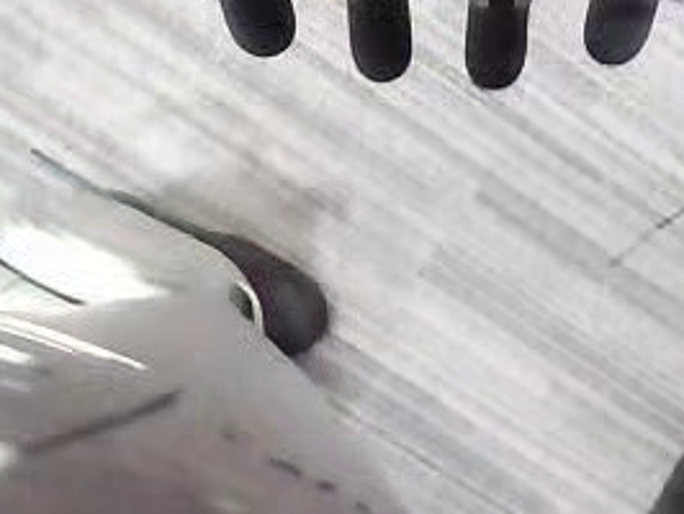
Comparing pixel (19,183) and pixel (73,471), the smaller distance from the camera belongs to pixel (73,471).
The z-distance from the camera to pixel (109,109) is 57.7 centimetres.
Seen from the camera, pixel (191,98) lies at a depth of 57.9 centimetres.
